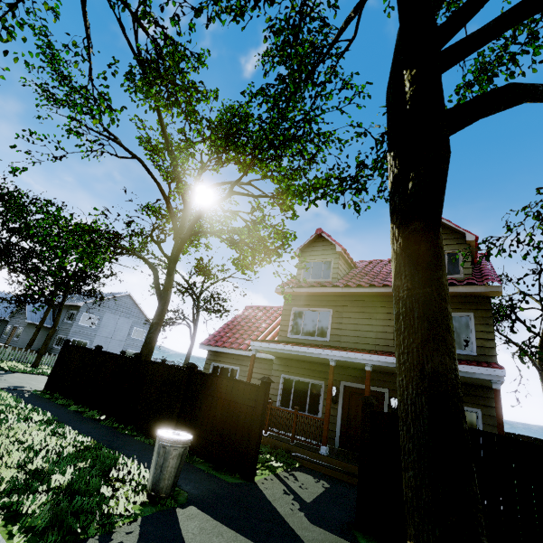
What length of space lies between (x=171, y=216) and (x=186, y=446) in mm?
14572

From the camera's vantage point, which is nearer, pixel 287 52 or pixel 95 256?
pixel 287 52

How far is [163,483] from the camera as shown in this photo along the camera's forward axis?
5.05 meters

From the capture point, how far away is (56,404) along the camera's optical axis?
35.9 ft

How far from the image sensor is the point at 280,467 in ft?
26.4

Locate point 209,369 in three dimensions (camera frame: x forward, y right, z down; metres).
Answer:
(16.00, -3.44, 5.36)

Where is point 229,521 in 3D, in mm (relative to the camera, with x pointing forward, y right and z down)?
(4754, -674, 4044)

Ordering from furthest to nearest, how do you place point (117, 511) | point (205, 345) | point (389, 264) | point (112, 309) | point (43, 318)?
point (112, 309) > point (43, 318) > point (205, 345) > point (389, 264) > point (117, 511)

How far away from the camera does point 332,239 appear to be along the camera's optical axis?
13.7 meters

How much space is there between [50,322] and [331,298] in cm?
3691

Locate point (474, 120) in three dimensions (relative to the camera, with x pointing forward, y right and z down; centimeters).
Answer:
(404, 284, -211)

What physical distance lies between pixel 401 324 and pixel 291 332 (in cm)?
1057

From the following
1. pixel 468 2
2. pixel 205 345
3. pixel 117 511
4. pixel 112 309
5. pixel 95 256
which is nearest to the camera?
pixel 468 2

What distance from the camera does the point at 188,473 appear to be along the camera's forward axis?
645 centimetres

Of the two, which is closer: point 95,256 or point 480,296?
point 480,296

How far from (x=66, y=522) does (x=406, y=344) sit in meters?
4.87

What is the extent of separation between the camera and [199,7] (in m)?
7.26

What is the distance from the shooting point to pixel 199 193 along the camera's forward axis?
17.8 m

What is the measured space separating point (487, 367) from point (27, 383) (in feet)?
63.6

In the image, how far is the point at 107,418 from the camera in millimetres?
10037

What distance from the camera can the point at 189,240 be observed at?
73.5 ft

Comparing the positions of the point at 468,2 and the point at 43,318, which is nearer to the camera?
the point at 468,2

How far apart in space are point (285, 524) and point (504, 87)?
777 cm
